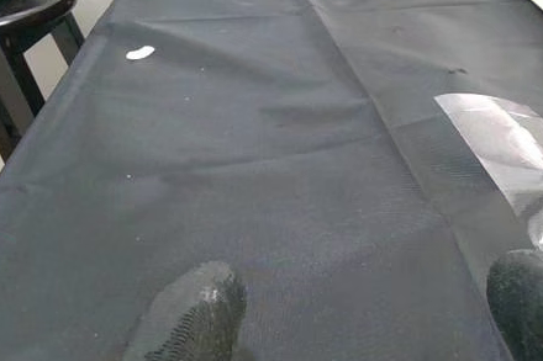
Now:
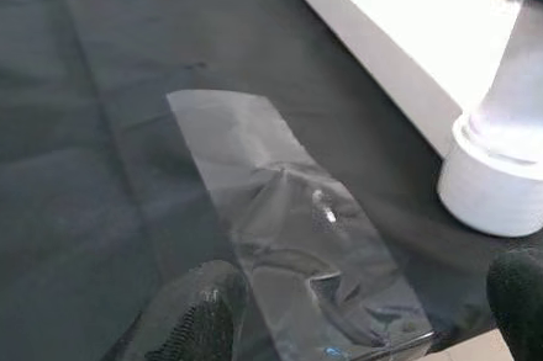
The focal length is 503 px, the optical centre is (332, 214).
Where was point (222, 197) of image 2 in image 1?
[518, 199]
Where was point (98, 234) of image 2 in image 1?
[401, 225]
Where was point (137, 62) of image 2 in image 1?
[394, 67]
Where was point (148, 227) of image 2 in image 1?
[448, 222]
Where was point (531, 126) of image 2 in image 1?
out of view
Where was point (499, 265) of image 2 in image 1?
on the gripper
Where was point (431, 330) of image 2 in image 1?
out of view
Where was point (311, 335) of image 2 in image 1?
out of view
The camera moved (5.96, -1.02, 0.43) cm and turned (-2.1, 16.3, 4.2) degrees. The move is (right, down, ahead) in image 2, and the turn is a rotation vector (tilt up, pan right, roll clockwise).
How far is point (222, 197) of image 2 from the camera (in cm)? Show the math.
Match in image 1: (518, 199)
Lens distortion: small
Corrected for the turn = (518, 199) rotated by (2.1, -16.3, -4.2) degrees = (365, 174)
Disparity in x = 365 - 222 = 143 px
Pixels from centre = 365 - 332 = 33 px
Depth = (focal length · move right - pixels from centre · move ahead) / disparity = (503 · 5.96 - 33 · 0.43) / 143 = (2997.88 - 14.19) / 143 = 2983.69 / 143 = 20.9 cm
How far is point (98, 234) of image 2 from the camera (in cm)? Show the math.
Match in image 1: (401, 225)
Lens distortion: small
Corrected for the turn = (401, 225) rotated by (2.1, -16.3, -4.2) degrees = (257, 207)
Disparity in x = 257 - 98 = 159 px
Pixels from centre = 257 - 332 = -75 px
Depth = (focal length · move right - pixels from centre · move ahead) / disparity = (503 · 5.96 - (-75) · 0.43) / 159 = (2997.88 - (-32.25)) / 159 = 3030.13 / 159 = 19.1 cm
